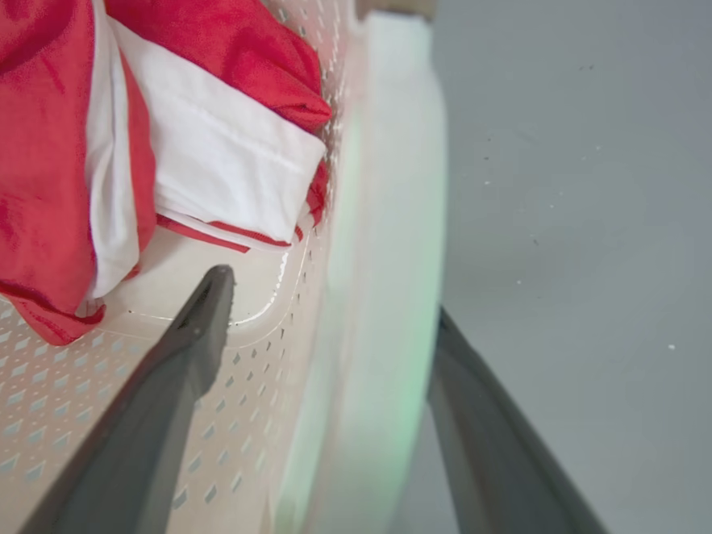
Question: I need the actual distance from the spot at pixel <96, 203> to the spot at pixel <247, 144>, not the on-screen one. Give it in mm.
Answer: 75 mm

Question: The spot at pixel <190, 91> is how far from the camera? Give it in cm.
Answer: 16.6 cm

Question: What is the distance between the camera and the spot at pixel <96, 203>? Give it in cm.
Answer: 16.8 cm

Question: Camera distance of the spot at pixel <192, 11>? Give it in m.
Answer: 0.163 m

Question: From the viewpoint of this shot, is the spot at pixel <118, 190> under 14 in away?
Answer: Yes

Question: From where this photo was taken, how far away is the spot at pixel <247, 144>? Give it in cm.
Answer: 17.6 cm

